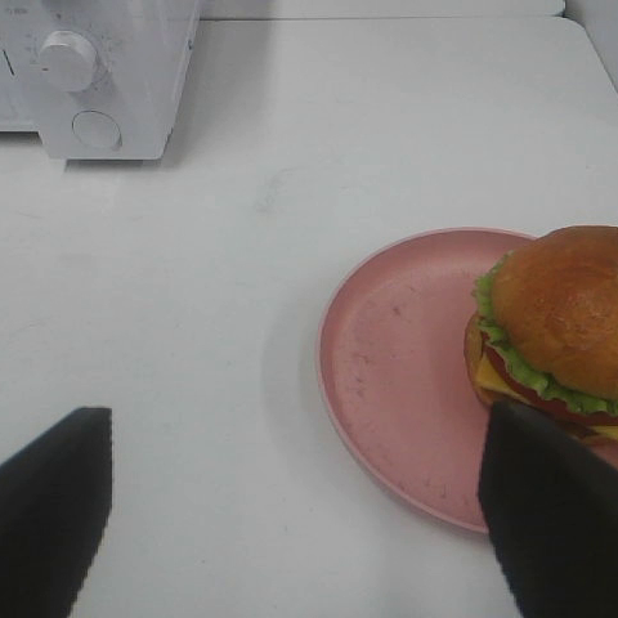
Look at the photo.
Is the pink dish at x=401, y=374 less than 20 cm away from the gripper tips or not? Yes or no?

No

Estimate the left/right move needed to align the gripper with the burger at x=592, y=332. Use centimetres.

13.9 cm to the right

Looking down the gripper's axis, how far ahead of the tips is the burger at x=592, y=332, in centimetres?

16.6 cm

